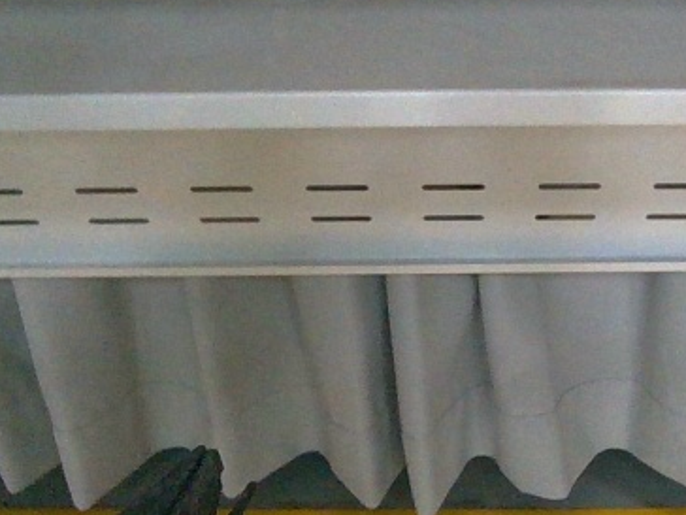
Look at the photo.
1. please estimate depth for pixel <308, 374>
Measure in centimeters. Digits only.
76.2
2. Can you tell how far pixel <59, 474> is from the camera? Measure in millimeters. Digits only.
898
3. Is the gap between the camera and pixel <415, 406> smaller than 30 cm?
Nope.
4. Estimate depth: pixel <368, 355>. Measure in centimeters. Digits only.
71.2
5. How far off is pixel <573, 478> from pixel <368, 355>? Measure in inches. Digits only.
9.0
